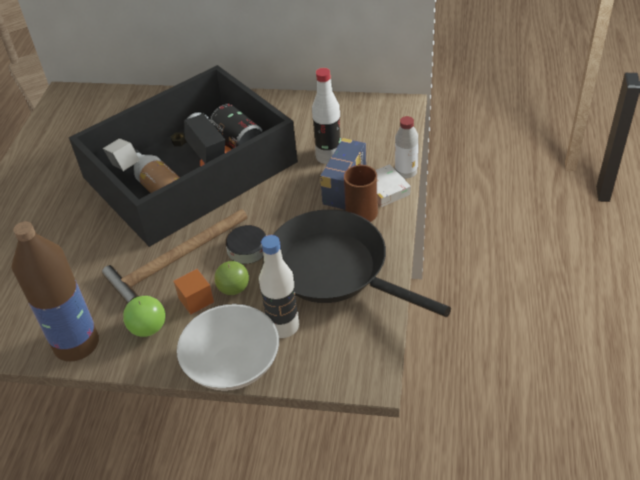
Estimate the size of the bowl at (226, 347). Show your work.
Physical span ≈ 18.0 cm
Endpoints: (177, 347), (277, 347)
Apparent span = 277 - 177 = 100 px
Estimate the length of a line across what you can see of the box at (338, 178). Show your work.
Physical span ≈ 15.4 cm
Endpoints: (327, 205), (355, 141)
Apparent span = sqrt((355 - 327)^2 + (205 - 141)^2) = 70 px
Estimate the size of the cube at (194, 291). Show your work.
Physical span ≈ 7.2 cm
Endpoints: (186, 275), (202, 308)
Apparent span = sqrt((202 - 186)^2 + (308 - 275)^2) = 37 px
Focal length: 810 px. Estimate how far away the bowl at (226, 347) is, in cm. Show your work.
Distance = focal length * physical span / apparent span = 810 * 18.0 / 100 = 145.8 cm
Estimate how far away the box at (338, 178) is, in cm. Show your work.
Distance = focal length * physical span / apparent span = 810 * 15.4 / 70 = 178.2 cm
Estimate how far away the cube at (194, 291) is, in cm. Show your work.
Distance = focal length * physical span / apparent span = 810 * 7.2 / 37 = 157.6 cm
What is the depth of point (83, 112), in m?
2.051
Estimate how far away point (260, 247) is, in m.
1.639
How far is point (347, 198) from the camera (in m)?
1.681
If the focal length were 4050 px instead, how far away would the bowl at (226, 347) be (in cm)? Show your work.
Distance = focal length * physical span / apparent span = 4050 * 18.0 / 100 = 729.0 cm
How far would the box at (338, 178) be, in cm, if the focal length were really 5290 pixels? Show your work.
Distance = focal length * physical span / apparent span = 5290 * 15.4 / 70 = 1163.8 cm
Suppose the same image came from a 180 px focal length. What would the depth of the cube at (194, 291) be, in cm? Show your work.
Distance = focal length * physical span / apparent span = 180 * 7.2 / 37 = 35.0 cm
